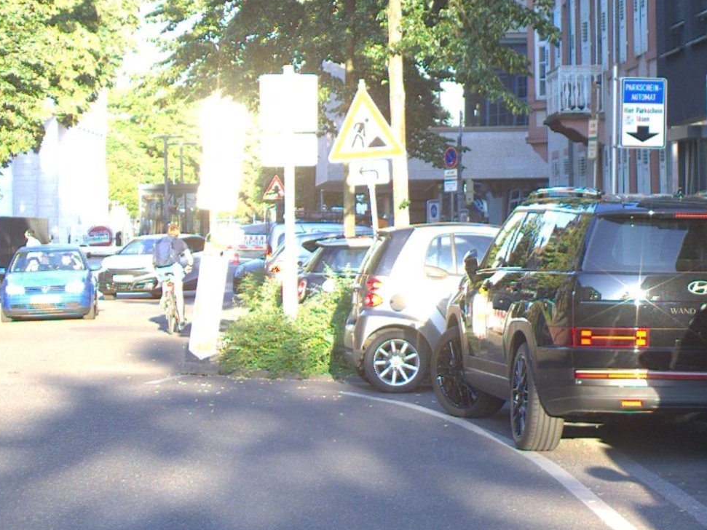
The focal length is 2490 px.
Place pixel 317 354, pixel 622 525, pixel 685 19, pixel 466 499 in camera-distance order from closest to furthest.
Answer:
pixel 622 525 < pixel 466 499 < pixel 317 354 < pixel 685 19

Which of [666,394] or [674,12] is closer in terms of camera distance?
[666,394]

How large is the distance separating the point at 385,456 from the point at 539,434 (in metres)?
1.07

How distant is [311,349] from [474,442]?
7981 millimetres

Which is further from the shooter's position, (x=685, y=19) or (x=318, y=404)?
(x=685, y=19)

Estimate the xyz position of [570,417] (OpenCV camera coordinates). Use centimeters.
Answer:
(140, 98, 1618)

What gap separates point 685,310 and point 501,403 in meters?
3.75

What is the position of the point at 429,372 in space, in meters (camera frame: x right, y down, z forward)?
(0.69, 0.97, 22.75)

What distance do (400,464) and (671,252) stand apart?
86.9 inches

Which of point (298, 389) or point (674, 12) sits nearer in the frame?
point (298, 389)

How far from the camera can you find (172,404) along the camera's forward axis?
2121cm

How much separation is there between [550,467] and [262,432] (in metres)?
3.15

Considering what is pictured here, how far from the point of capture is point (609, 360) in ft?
51.9

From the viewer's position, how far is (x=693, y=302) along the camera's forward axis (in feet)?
51.7

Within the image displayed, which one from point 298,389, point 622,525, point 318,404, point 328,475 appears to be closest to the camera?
point 622,525

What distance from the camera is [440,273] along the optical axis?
2292 centimetres

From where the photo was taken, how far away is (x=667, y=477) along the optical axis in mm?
15451

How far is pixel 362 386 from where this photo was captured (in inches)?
959

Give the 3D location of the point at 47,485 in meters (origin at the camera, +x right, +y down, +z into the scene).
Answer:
(-1.81, 1.30, 14.77)

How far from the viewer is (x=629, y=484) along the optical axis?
15.0m

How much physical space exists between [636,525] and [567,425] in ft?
11.4

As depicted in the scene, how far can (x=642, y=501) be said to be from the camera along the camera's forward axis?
1400 cm

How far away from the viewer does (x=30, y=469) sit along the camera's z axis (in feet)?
51.4
